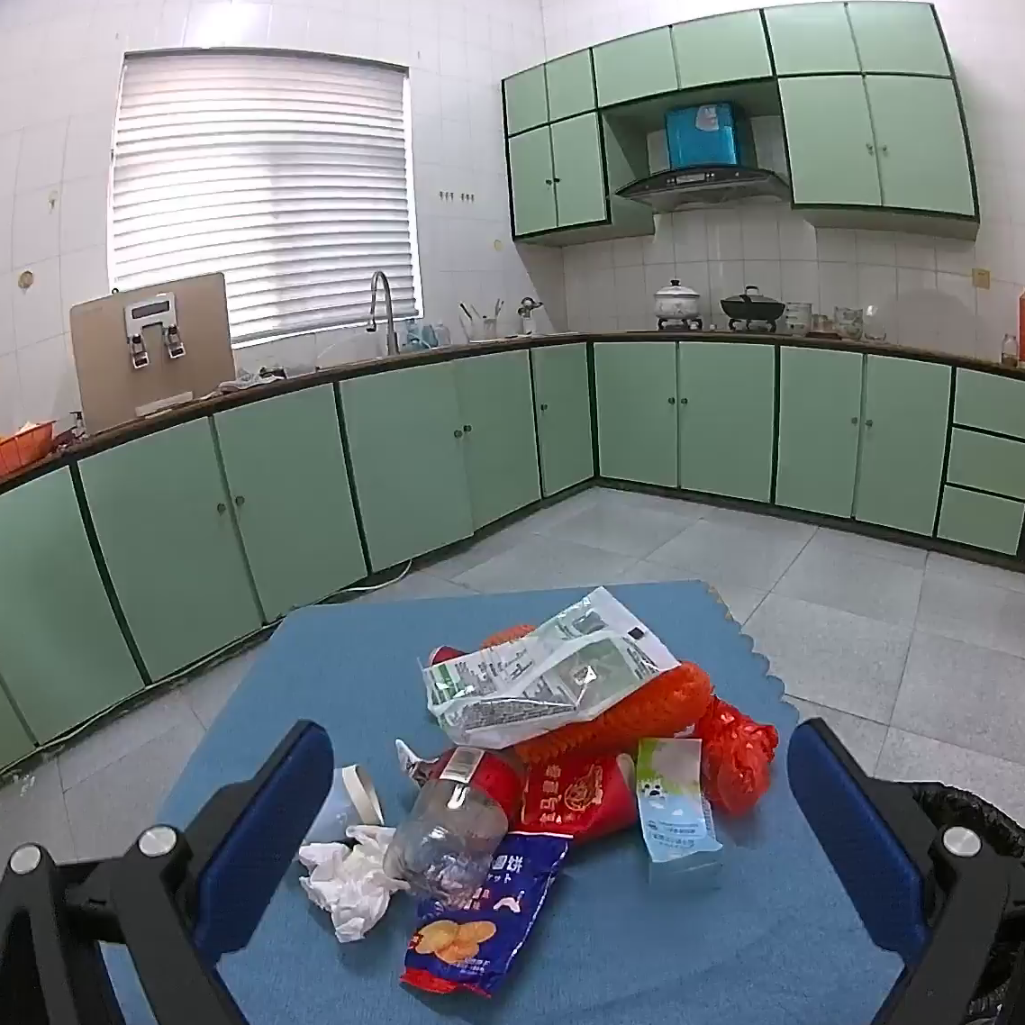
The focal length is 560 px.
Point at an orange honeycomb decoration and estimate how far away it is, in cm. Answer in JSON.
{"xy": [631, 714], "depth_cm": 37.5}
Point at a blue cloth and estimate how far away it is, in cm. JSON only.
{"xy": [631, 1002], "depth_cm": 24.6}
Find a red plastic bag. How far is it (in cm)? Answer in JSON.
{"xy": [739, 750], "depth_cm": 35.4}
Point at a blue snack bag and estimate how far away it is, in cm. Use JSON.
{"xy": [481, 921], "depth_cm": 27.6}
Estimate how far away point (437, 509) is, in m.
2.03
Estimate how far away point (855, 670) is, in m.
1.29
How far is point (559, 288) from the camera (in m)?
3.01
